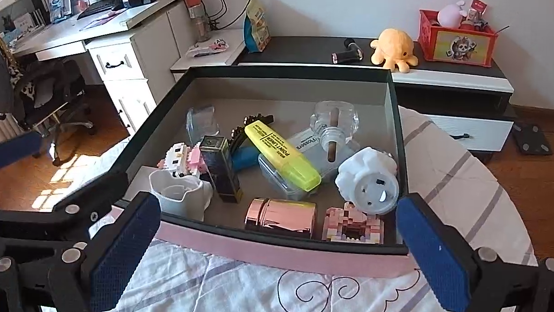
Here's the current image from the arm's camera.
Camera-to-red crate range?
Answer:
From the lens, the red crate is about 97.2 cm away.
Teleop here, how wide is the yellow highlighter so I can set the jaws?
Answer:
The yellow highlighter is roughly 2.5 cm across.
